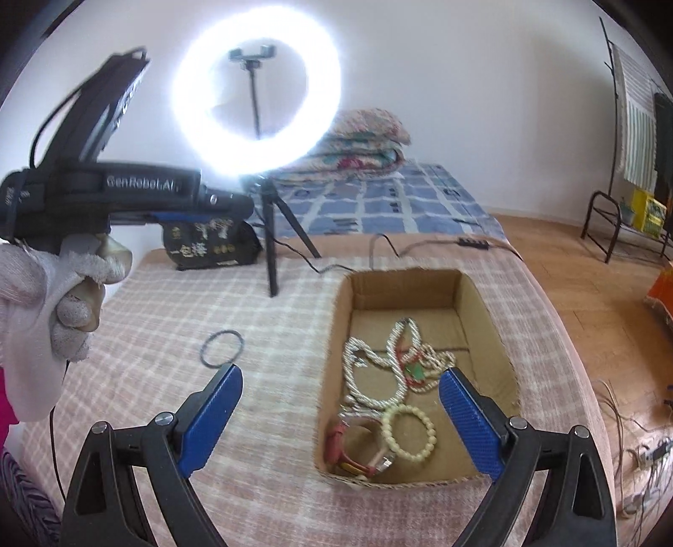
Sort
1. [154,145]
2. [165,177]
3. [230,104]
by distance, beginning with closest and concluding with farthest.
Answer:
[165,177] → [154,145] → [230,104]

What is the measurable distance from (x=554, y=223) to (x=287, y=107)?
76.99 inches

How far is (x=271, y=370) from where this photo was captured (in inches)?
11.84

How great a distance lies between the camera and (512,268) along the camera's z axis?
409 mm

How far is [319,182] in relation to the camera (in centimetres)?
110.7

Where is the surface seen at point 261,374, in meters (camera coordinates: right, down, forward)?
(-0.094, 0.125, 0.297)

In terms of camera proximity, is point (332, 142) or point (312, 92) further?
point (332, 142)

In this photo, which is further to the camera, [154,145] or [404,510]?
[154,145]

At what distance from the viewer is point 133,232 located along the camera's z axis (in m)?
0.583

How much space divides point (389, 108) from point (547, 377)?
4.986 feet

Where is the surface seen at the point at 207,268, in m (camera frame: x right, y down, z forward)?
(-0.294, -0.015, 0.542)

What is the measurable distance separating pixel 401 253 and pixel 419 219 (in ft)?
0.777

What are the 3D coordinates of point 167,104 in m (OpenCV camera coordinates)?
(-0.573, -0.592, 0.605)

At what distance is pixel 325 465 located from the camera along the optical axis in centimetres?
15.8

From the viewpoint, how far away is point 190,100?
0.305 metres

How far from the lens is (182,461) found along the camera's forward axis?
0.050 metres

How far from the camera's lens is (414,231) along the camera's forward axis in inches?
24.43

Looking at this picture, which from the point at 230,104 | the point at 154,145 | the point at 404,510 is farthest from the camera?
the point at 230,104

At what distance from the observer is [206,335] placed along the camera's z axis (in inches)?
14.28

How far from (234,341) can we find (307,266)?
8.09 inches

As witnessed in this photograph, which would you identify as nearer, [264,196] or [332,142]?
[264,196]

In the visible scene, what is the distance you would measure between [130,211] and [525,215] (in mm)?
2007

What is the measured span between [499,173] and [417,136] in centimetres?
58.5
